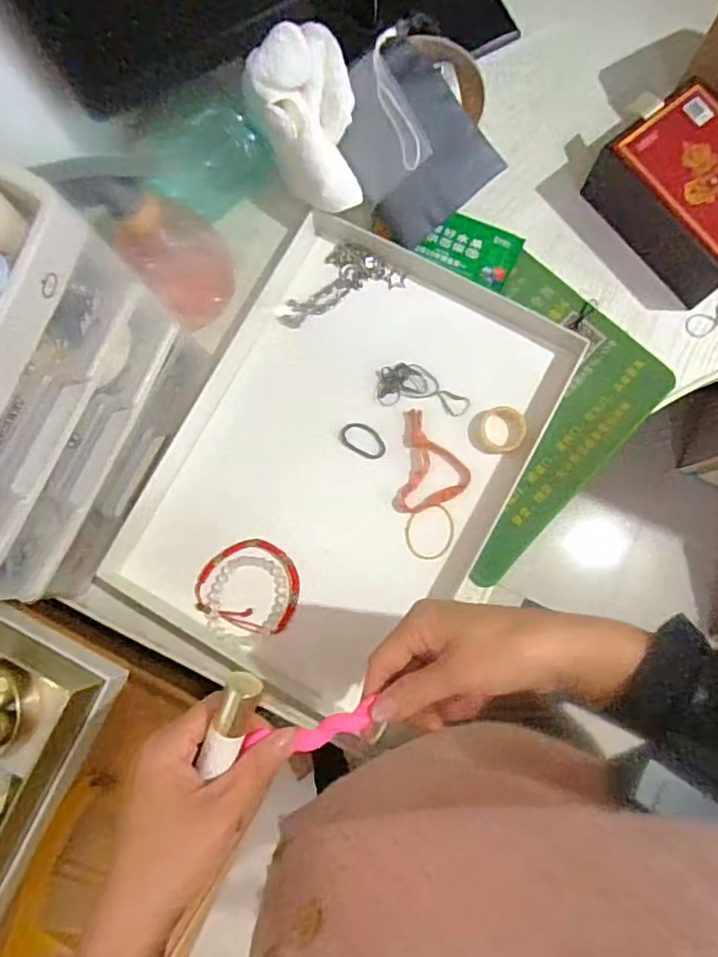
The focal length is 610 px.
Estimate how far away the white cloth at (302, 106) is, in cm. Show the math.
Edges: (285, 21), (334, 214)
Real size ≈ 15.6 cm
Size in the image = √((334 - 285)² + (214 - 21)²) = 199 px
Depth = focal length · real size / size in the image = 610 · 15.6 / 199 = 47.8 cm
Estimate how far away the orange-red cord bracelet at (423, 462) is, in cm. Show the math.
Edges: (413, 409), (413, 515)
Real size ≈ 8.6 cm
Size in the image = 515 - 409 = 106 px
Depth = focal length · real size / size in the image = 610 · 8.6 / 106 = 49.5 cm
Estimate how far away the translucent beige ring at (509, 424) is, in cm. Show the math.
Edges: (503, 406), (503, 454)
Real size ≈ 3.9 cm
Size in the image = 454 - 406 = 48 px
Depth = focal length · real size / size in the image = 610 · 3.9 / 48 = 49.6 cm
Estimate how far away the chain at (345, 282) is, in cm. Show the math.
Edges: (277, 319), (401, 272)
Real size ≈ 11.4 cm
Size in the image = √((401 - 277)² + (319 - 272)²) = 133 px
Depth = focal length · real size / size in the image = 610 · 11.4 / 133 = 52.3 cm
